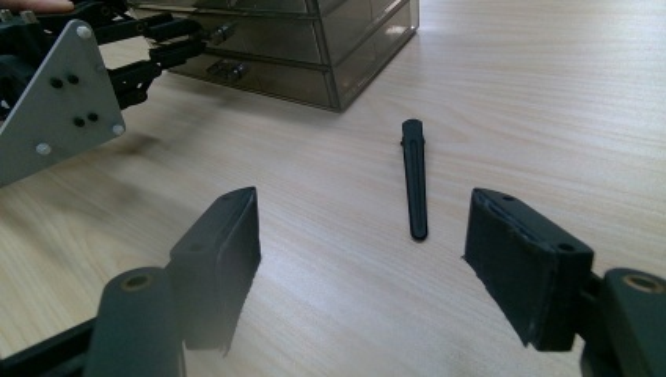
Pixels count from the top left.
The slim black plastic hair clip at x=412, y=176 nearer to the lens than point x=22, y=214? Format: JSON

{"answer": true}

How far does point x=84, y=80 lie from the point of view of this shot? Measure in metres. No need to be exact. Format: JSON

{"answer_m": 0.18}

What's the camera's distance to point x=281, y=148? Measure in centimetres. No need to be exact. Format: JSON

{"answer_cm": 24}

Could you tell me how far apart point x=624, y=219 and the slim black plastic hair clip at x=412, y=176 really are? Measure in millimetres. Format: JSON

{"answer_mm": 98}

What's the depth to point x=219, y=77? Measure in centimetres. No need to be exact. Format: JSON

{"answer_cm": 31}

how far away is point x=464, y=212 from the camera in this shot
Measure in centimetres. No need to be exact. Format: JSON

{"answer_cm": 17}

